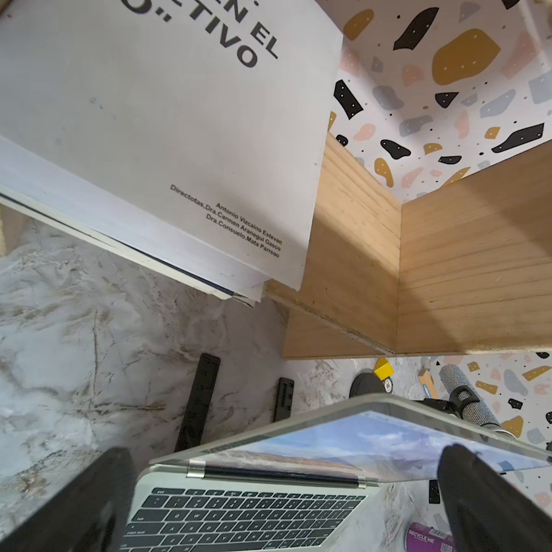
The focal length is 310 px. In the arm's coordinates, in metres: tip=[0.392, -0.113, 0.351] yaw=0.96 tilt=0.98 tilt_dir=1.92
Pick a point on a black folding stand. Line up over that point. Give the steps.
Black folding stand: at (199, 397)
Spot straight below the gripper: (90, 405)
Gap right in the picture ≈ 0.124 m
Gap up in the picture ≈ 0.005 m
Picture right, in the arm's axes = (cos(yaw), sin(yaw)) = (cos(0.96), sin(0.96)) = (0.574, 0.819)
Picture up, in the arm's axes = (-sin(yaw), cos(yaw)) = (-0.819, 0.574)
Move = gap right · picture right + gap up · picture up = 0.124 · (0.574, 0.819) + 0.005 · (-0.819, 0.574) = (0.067, 0.104) m
New position = tip + move = (0.392, -0.113) + (0.067, 0.104) = (0.459, -0.009) m
Length of the move = √(0.067² + 0.104²) = 0.124 m
Lined up before moving (within 0.02 m)? 0.124 ≥ 0.02, so no
